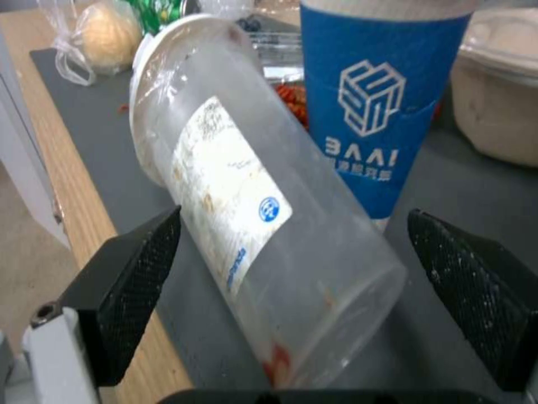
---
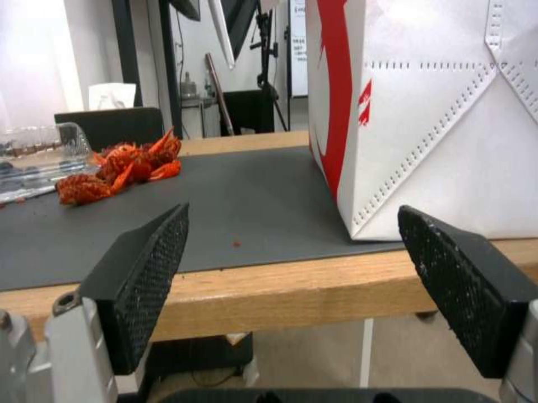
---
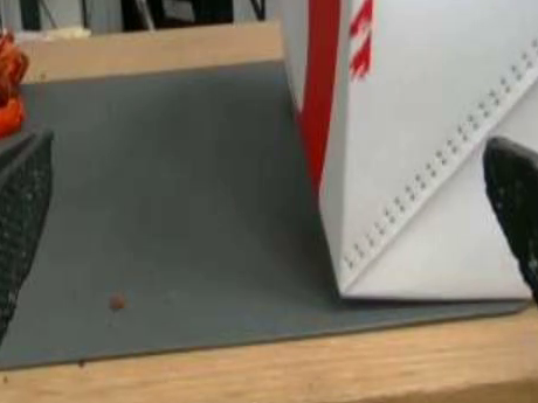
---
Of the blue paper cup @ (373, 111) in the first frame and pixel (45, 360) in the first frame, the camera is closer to pixel (45, 360) in the first frame.
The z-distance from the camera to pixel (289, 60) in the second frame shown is 2.412m.
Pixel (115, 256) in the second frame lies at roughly 0.089m from the camera.
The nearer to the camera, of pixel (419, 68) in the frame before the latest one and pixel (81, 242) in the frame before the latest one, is pixel (419, 68) in the frame before the latest one.
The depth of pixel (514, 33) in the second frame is 0.159m.
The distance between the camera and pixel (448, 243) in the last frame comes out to 0.209m.
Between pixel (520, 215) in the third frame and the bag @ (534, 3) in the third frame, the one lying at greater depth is the bag @ (534, 3) in the third frame.
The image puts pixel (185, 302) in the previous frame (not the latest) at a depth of 0.168m.
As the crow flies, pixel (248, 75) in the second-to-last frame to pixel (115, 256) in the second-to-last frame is 2.773m.
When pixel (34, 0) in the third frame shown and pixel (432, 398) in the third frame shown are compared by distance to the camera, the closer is pixel (432, 398) in the third frame shown.
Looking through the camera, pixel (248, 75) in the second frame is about 2.687m away.
